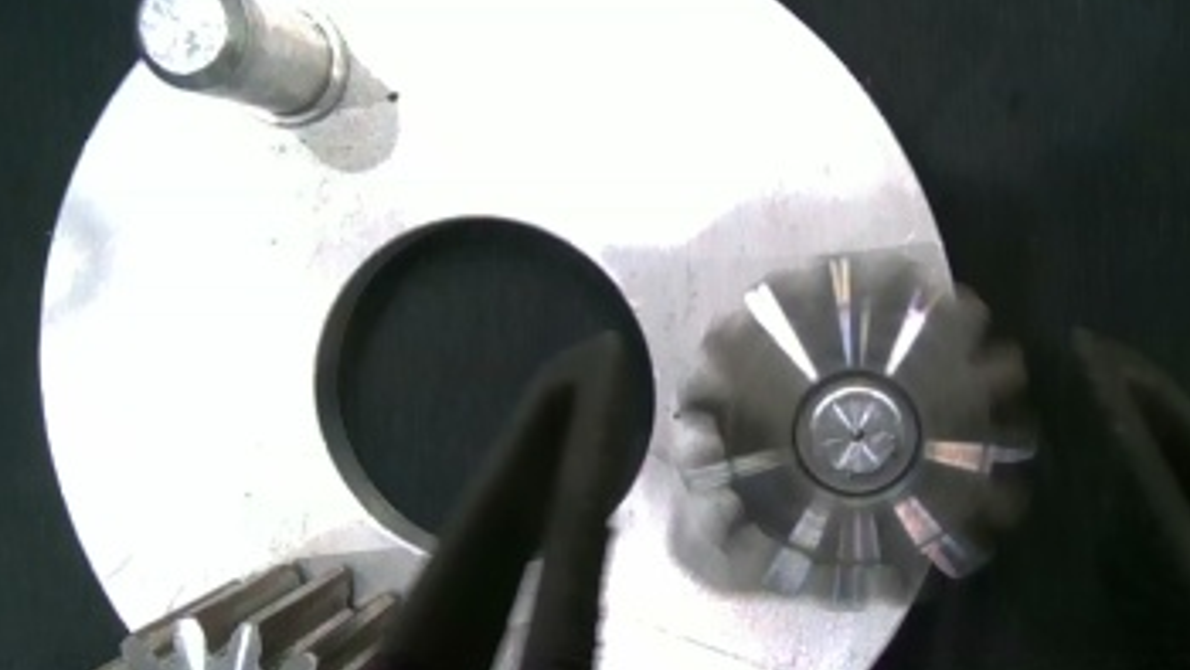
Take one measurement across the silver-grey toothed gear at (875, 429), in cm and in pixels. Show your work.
Real size ~ 4.3 cm
Endpoints: (683, 399), (1032, 454)
Apparent size = sqrt((1032 - 683)**2 + (454 - 399)**2) = 353 px
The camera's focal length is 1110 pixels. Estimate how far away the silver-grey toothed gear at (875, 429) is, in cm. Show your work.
Distance from the camera = focal length * real size / apparent size = 1110 * 4.3 / 353 = 13.5 cm
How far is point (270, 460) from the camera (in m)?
0.16
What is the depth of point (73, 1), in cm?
16.5
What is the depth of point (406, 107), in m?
0.15
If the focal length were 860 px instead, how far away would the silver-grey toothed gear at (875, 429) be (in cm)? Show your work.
Distance from the camera = focal length * real size / apparent size = 860 * 4.3 / 353 = 10.5 cm
